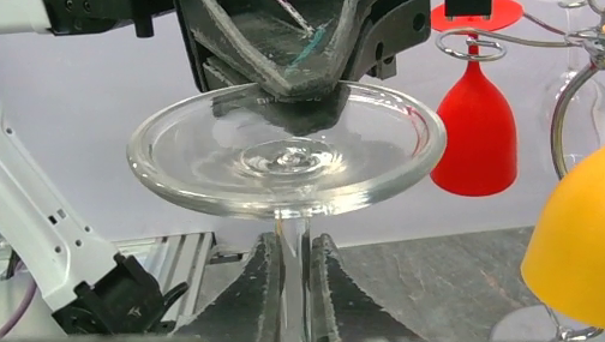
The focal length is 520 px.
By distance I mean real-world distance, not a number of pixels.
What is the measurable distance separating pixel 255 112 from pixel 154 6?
18.4 centimetres

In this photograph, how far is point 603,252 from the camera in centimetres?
29.7

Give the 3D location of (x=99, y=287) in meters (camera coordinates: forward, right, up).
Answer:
(0.454, -0.180, -0.103)

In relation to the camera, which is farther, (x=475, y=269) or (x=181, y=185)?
(x=475, y=269)

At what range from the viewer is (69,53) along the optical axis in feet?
2.259

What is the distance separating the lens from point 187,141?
0.118m

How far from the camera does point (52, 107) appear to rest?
0.719 m

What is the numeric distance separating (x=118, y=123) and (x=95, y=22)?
0.464 meters

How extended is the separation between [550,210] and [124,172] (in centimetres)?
60.9

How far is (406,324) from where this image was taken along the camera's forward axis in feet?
1.908

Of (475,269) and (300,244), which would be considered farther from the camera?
(475,269)

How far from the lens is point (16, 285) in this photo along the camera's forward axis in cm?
74.0

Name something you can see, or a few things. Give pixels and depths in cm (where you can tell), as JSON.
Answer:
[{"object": "silver wire rack", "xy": [592, 29]}, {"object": "thin stem", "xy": [294, 276], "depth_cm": 10.8}]

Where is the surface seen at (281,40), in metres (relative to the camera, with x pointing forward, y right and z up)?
(0.156, -0.006, 0.039)

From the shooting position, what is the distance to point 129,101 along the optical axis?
2.363 feet

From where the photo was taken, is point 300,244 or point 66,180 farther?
point 66,180

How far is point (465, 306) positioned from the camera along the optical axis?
1.964 feet

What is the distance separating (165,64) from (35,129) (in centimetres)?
21.1
